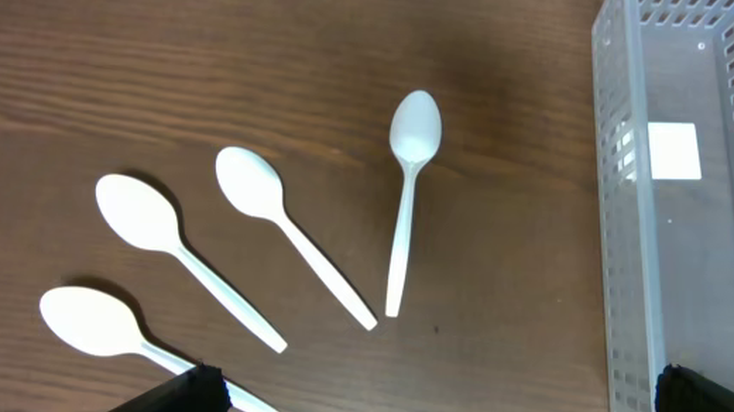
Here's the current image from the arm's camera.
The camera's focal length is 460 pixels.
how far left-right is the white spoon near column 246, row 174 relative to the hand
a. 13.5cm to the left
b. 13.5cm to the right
a.
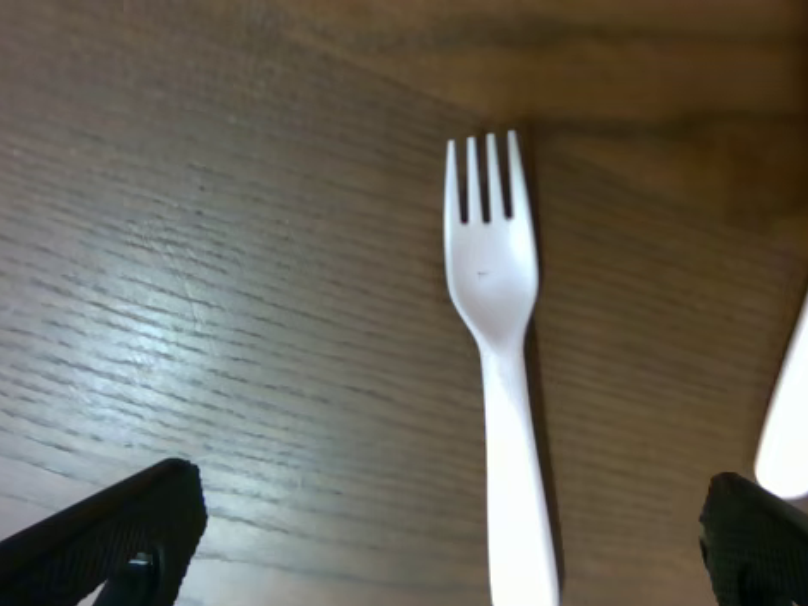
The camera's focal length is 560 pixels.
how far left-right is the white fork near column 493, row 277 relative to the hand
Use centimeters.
1.3cm to the right.
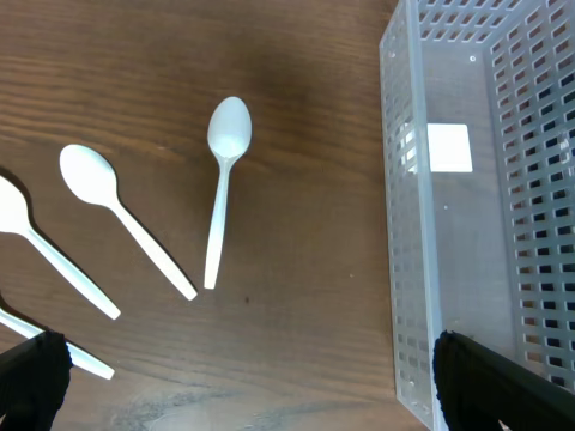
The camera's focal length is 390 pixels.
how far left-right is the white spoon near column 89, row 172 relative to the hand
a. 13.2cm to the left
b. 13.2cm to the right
a.
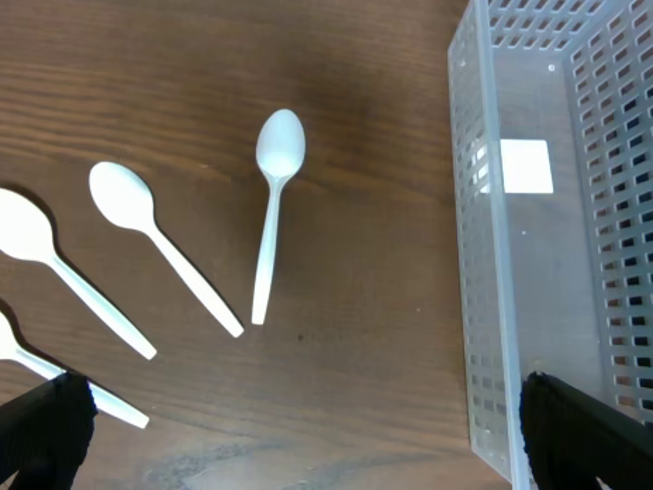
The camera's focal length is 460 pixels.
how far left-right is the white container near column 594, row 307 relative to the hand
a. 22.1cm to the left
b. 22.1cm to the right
b.
